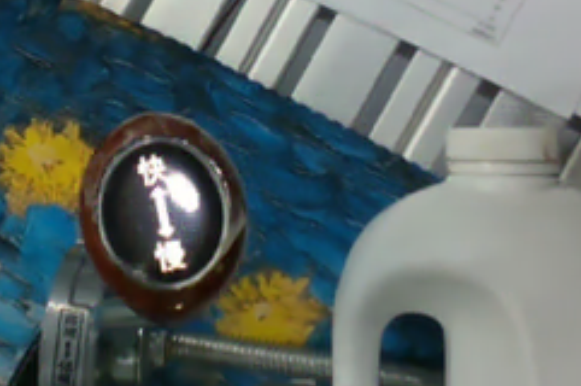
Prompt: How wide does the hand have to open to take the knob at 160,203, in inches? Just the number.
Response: 1.7

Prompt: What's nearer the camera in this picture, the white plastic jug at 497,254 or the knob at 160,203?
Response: knob

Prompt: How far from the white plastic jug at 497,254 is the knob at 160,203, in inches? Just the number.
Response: 6.7

